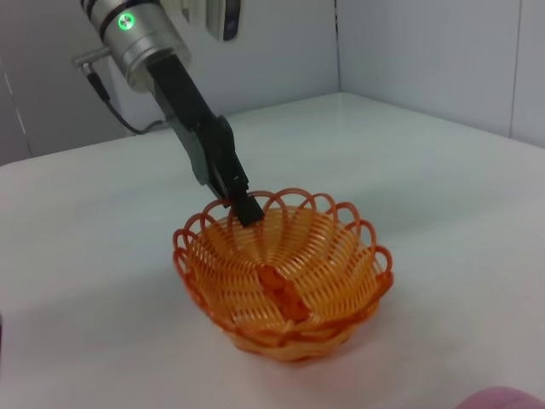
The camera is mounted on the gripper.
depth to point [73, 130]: 1151 millimetres.
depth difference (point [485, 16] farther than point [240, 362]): 316 millimetres.
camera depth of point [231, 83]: 902 millimetres.
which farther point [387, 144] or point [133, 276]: Point [387, 144].
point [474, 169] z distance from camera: 543 millimetres.
